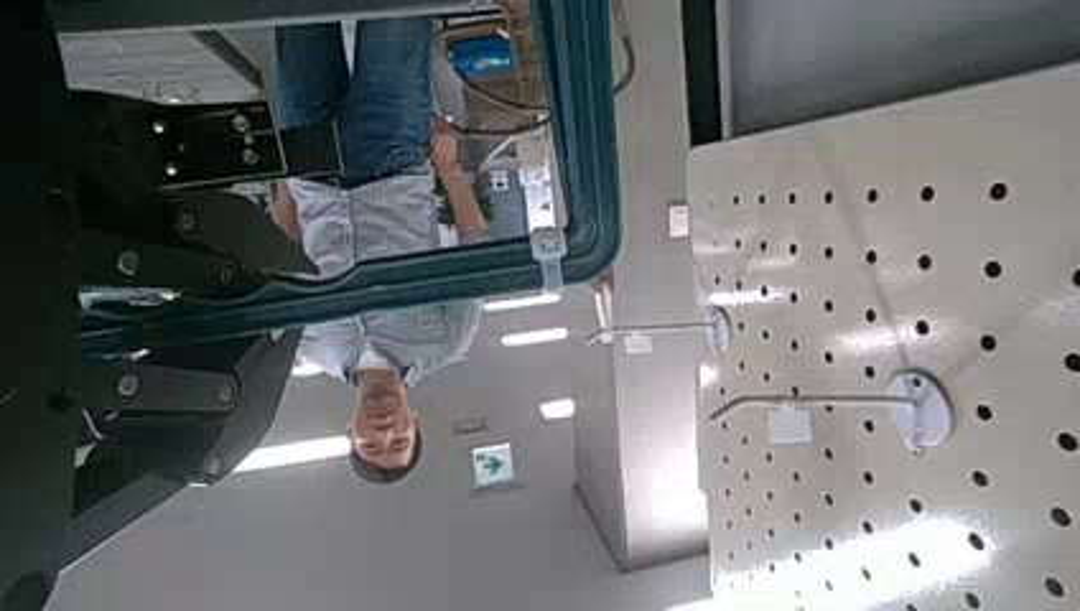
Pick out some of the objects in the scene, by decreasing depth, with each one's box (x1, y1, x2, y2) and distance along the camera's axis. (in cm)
- green exit sign: [471, 443, 517, 489], 349.4 cm
- blue box: [448, 36, 517, 79], 216.8 cm
- metal pegboard hook: [586, 306, 731, 356], 41.5 cm
- metal pegboard hook: [708, 369, 955, 456], 24.4 cm
- white pegboard: [690, 66, 1080, 611], 22.6 cm

